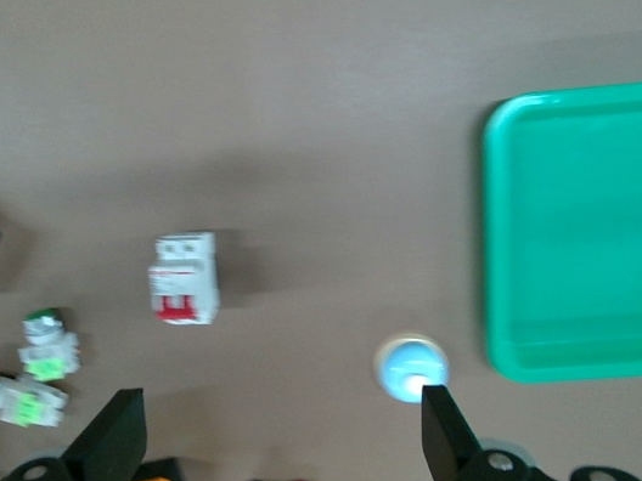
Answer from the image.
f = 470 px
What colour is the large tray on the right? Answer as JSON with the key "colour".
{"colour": "green"}
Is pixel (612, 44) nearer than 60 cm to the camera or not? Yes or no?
Yes
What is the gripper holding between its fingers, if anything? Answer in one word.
Nothing
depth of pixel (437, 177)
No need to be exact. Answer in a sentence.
From the lens, pixel (437, 177) is about 43 cm away.
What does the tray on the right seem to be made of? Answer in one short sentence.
The tray seems to be made of plastic.
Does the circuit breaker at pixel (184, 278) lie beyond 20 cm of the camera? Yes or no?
Yes
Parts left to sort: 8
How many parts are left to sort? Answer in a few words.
8 parts
